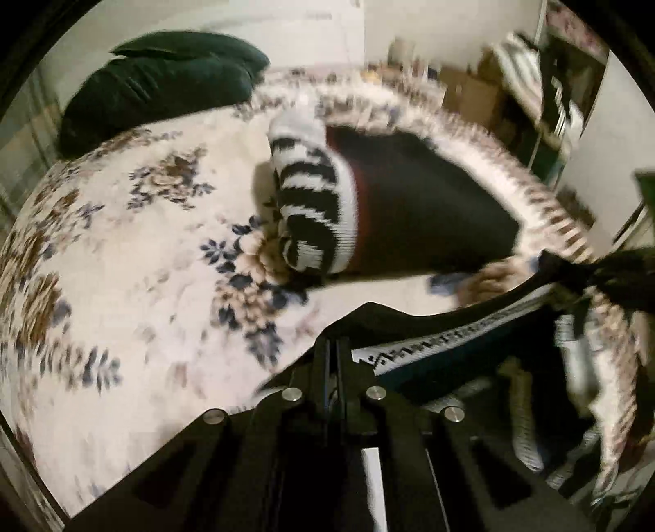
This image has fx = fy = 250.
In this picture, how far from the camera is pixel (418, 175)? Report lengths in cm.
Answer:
About 26.2 centimeters
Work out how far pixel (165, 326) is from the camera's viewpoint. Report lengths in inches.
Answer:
About 8.8 inches
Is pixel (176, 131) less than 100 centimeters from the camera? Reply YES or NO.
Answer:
YES
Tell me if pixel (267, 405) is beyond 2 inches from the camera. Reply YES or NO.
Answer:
YES
